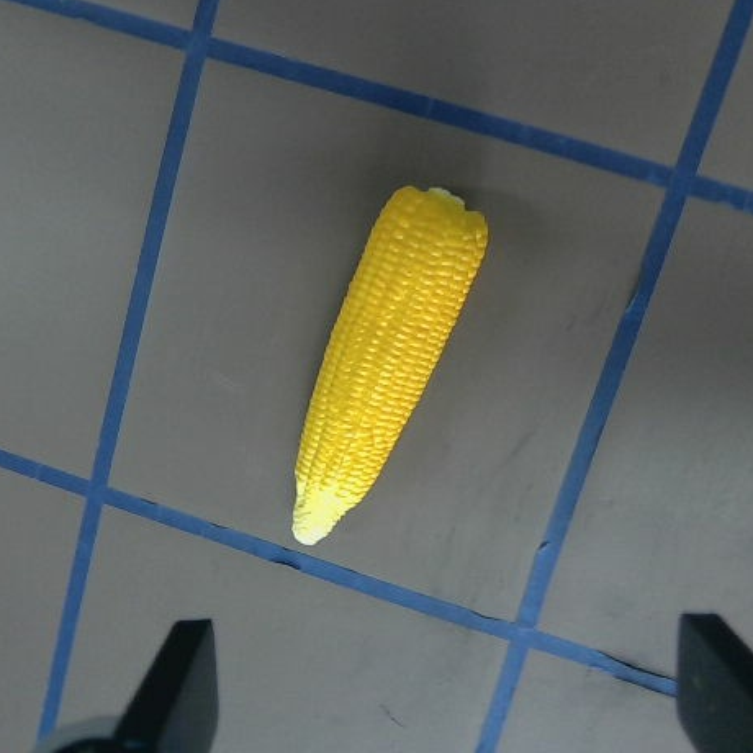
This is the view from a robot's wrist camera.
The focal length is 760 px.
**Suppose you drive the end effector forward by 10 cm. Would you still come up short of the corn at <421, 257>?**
yes

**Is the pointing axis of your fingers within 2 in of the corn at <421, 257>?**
no

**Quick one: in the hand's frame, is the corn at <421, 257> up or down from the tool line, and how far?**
up by 8.5 cm

